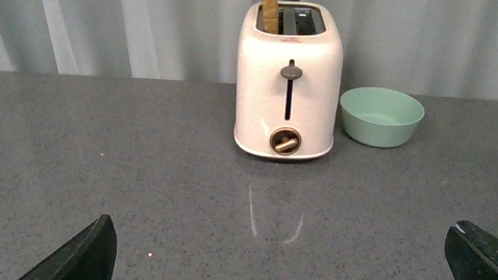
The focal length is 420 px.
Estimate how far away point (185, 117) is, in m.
0.67
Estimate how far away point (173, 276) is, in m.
0.39
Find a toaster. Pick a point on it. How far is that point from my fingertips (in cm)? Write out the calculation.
Where the fingertips would meet: pixel (276, 232), depth ~ 10.2 cm
Toaster: pixel (290, 69), depth ~ 46.1 cm
Ahead = object depth - fingertip depth = 46.1 - 10.2 = 35.9 cm
Right of the fingertips ~ 4.6 cm
Down from the fingertips ~ -10.6 cm
Total distance = sqrt(ahead**2 + right**2 + down**2) = sqrt(35.9**2 + 4.6**2 + (-10.6)**2) = 37.7 cm
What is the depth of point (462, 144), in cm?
60.8
